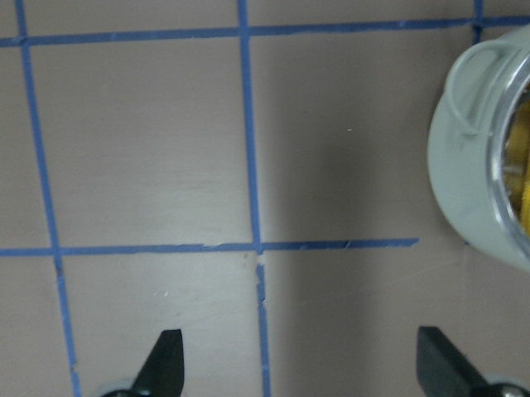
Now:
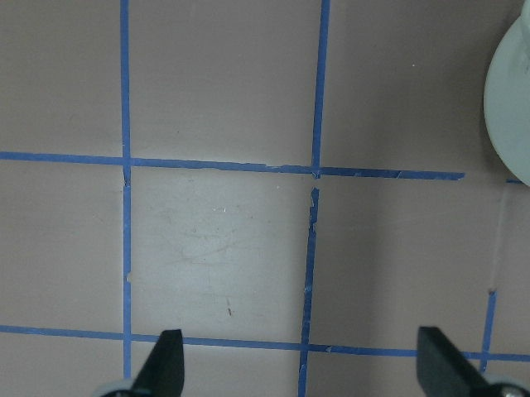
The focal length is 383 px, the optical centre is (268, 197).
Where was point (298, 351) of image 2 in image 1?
out of view
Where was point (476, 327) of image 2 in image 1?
hidden
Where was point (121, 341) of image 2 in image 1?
out of view
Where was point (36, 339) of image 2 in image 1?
out of view
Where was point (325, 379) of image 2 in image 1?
out of view
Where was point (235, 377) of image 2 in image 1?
out of view
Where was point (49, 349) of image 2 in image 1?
out of view
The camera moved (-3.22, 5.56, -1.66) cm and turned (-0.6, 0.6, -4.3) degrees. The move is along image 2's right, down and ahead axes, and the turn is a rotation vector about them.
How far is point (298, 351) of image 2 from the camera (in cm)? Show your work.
Match in image 1: out of view, so can't triangulate
Estimated depth ≈ 51.7 cm
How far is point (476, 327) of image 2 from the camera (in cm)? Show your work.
Match in image 1: hidden, so can't triangulate
Estimated depth ≈ 50.4 cm
